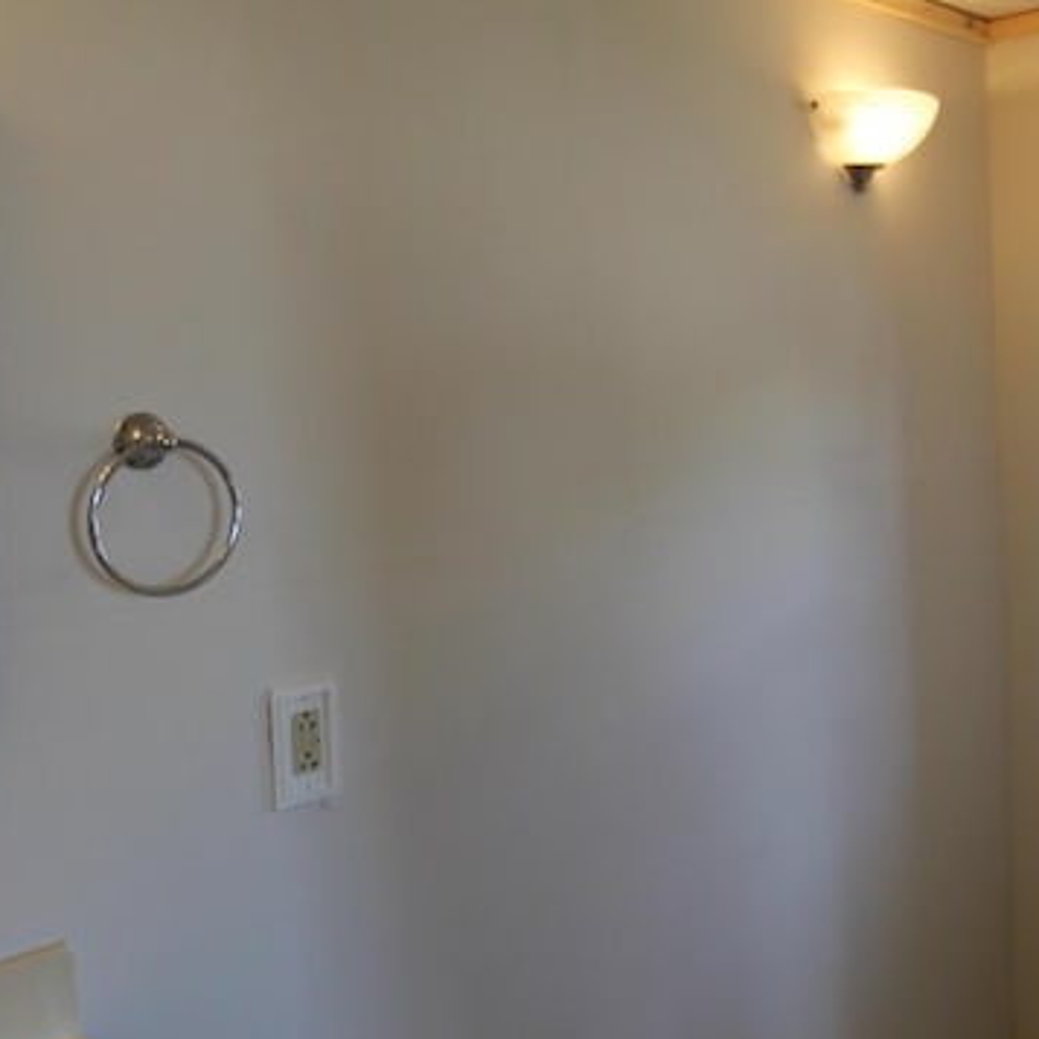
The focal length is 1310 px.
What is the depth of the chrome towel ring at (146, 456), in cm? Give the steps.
Edges: (202, 443), (110, 589)
Physical span ≈ 18.6 cm
Span in pixels = sqrt((202 - 110)^2 + (589 - 443)^2) = 173 px
Distance from the camera = focal length * physical span / span in pixels = 1310 * 18.6 / 173 = 140.8 cm
